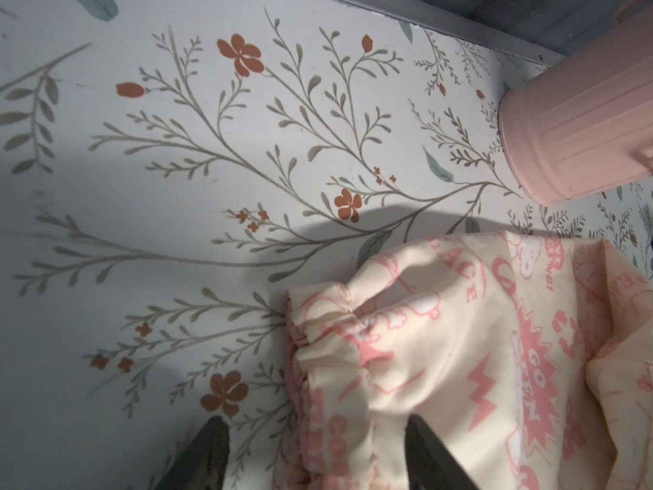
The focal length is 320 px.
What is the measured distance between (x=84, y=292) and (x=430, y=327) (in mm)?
114

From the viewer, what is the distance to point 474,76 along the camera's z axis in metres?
0.235

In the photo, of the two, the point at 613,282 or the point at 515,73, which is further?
the point at 515,73

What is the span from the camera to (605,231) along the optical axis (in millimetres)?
306

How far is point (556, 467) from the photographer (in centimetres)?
17.1

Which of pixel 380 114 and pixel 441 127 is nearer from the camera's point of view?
pixel 380 114

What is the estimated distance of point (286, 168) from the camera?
13.5cm

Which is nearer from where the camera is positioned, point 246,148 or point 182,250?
point 182,250

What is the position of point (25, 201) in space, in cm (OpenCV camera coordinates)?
(-8.5, -1.1, 8.7)

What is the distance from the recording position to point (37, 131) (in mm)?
92

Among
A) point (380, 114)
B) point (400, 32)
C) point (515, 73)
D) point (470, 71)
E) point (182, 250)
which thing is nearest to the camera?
point (182, 250)

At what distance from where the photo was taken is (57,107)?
9.6cm

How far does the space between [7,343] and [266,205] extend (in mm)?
85

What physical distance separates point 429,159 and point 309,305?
0.123 m

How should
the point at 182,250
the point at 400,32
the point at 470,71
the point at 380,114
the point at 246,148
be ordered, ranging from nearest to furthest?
the point at 182,250 < the point at 246,148 < the point at 380,114 < the point at 400,32 < the point at 470,71

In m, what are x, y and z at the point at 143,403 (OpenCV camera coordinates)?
(-0.055, 0.044, 0.092)

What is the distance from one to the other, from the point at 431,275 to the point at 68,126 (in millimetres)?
135

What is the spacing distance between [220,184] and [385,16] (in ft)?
0.492

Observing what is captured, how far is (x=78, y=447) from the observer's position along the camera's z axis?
8.2 centimetres

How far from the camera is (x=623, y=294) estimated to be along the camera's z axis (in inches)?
9.04

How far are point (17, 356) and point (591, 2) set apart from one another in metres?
0.479

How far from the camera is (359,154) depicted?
0.160m

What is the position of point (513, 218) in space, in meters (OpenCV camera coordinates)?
(0.127, -0.017, 0.225)
